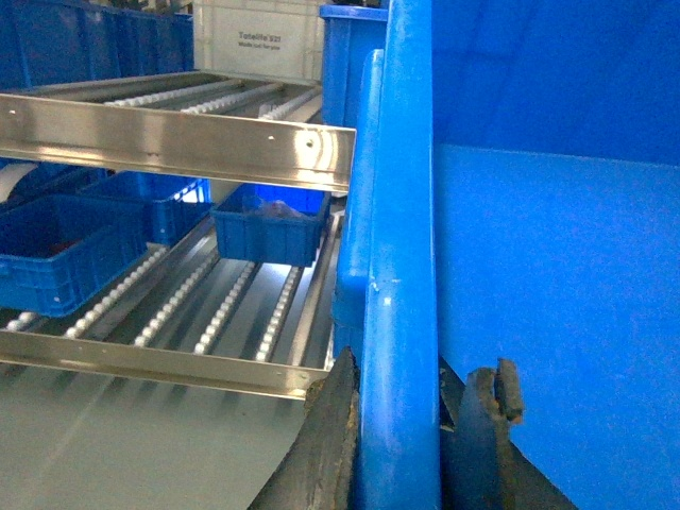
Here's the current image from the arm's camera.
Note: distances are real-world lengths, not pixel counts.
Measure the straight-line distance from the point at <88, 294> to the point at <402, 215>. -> 112.6 cm
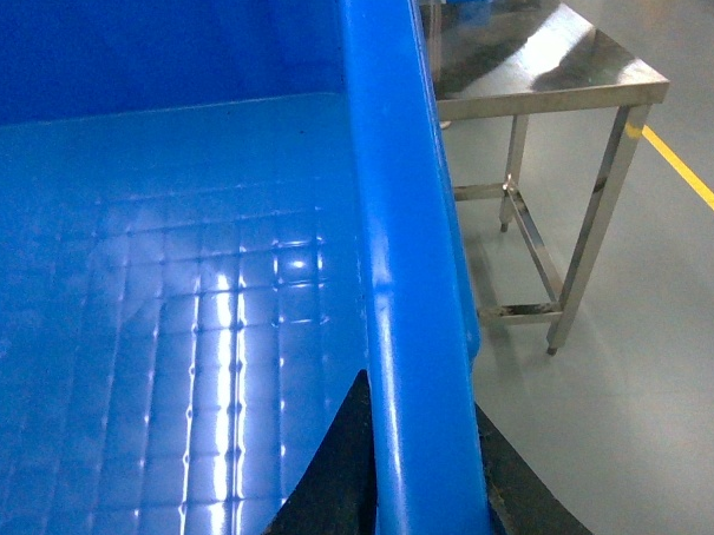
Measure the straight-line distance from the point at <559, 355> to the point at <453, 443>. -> 131.7 cm
